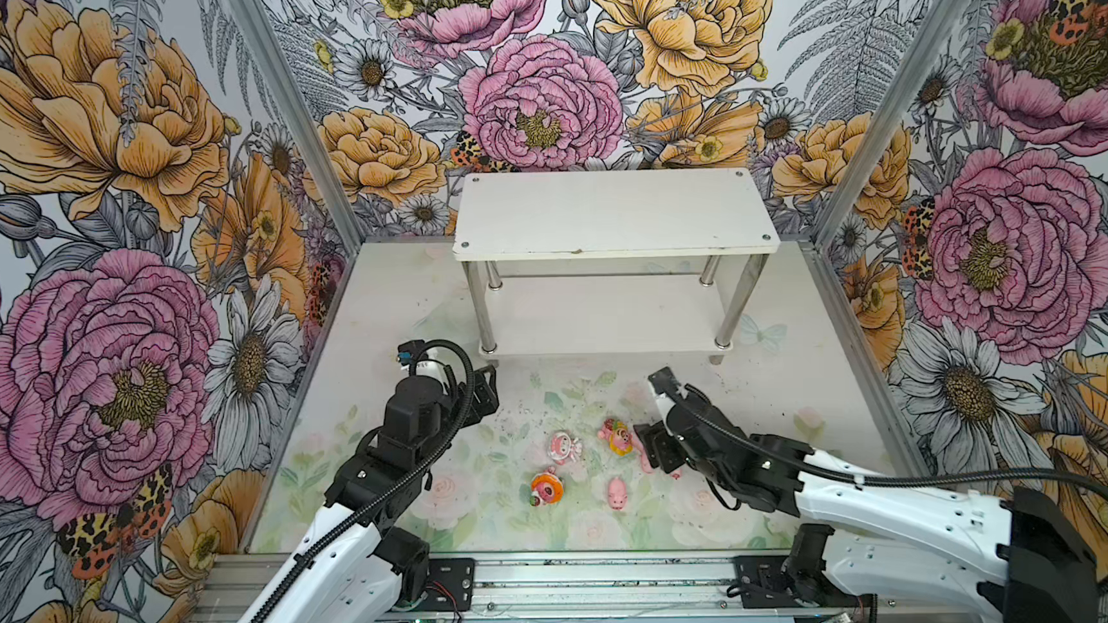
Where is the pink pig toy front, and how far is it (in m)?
(617, 493), 0.823 m
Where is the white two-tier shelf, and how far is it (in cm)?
(647, 262), 117.0 cm
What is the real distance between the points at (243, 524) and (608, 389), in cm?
68.1
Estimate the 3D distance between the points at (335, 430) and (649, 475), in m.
0.582
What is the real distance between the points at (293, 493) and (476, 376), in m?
0.430
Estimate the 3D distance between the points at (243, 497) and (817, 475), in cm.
90.1
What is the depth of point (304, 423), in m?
0.918
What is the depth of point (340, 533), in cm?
50.3
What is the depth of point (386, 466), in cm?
56.7
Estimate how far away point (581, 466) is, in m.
0.870
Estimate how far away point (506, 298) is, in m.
1.065
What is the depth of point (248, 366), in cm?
85.1
